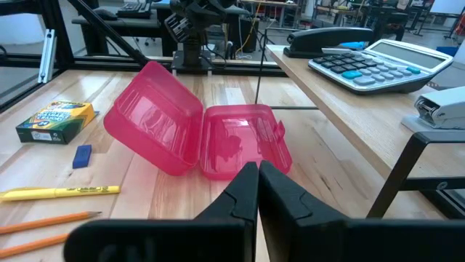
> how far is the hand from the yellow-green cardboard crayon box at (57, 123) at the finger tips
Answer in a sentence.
The gap from the gripper tips to the yellow-green cardboard crayon box is around 420mm.
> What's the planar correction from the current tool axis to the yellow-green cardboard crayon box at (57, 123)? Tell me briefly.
It's 308mm to the left and 69mm down.
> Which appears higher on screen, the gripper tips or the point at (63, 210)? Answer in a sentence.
The gripper tips are higher in the frame.
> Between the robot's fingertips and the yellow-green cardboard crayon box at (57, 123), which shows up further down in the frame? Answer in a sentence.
The robot's fingertips are further down in the frame.
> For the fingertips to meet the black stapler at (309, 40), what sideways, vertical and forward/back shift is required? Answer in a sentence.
Reaching the black stapler at (309, 40) means the fingers travel 120mm to the right, 61mm up and 343mm forward.
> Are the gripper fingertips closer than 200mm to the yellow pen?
No
